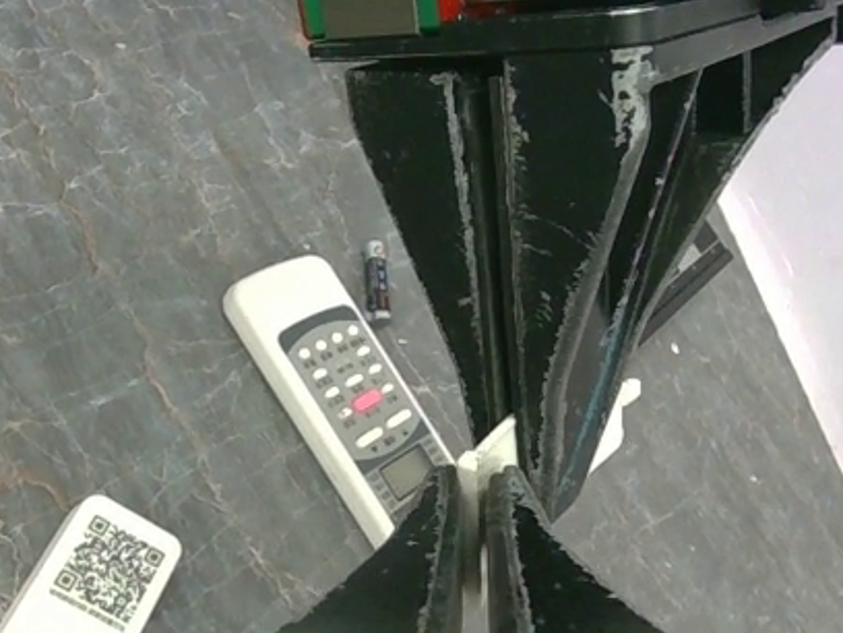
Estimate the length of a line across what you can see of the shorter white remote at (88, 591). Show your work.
Real span ≈ 3.5 cm
Edge pixels: (39, 563), (142, 623)
Span in pixels = √((142 - 39)² + (623 - 563)²) = 119 px
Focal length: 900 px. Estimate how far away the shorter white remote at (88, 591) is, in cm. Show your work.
Distance from the camera = focal length · real span / span in pixels = 900 · 3.5 / 119 = 26.5 cm
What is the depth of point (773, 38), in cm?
15.7
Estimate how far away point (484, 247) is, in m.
0.143
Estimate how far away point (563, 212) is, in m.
0.131
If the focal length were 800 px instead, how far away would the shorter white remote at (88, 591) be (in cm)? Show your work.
Distance from the camera = focal length · real span / span in pixels = 800 · 3.5 / 119 = 23.5 cm
